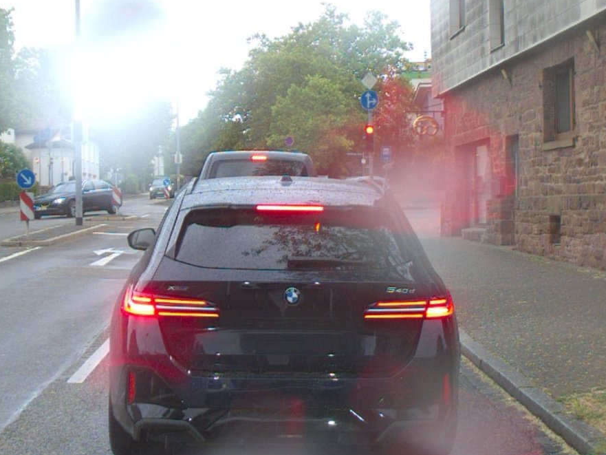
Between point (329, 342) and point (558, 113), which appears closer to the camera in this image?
point (329, 342)

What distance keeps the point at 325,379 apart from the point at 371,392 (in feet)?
0.75

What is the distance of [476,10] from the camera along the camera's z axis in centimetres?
2263

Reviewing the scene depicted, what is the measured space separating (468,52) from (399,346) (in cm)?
1890

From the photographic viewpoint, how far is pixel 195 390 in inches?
207

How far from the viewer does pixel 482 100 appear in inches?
925

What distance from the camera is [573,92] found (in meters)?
18.2

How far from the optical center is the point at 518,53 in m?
19.9

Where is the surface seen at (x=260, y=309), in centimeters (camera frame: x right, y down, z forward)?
(-20, 37, 530)

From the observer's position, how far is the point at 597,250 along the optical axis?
53.6 feet

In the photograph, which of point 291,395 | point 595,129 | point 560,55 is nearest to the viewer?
point 291,395

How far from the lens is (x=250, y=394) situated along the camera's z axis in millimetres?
5249

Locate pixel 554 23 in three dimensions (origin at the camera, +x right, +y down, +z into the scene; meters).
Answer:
(4.02, -3.11, 17.73)

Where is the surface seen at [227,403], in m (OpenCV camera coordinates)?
(-0.36, 0.79, 5.26)

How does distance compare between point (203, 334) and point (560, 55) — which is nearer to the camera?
point (203, 334)

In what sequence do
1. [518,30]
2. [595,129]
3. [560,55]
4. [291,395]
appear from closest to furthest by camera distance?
[291,395], [595,129], [560,55], [518,30]

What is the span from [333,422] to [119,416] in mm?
1014

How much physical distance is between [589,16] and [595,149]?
1.93 m

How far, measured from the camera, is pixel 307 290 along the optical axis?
5.21 metres

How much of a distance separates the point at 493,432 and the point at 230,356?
1.30 m

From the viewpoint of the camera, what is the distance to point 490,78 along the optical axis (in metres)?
22.7

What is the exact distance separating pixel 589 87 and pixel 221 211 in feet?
41.7

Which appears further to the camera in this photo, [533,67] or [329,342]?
[533,67]
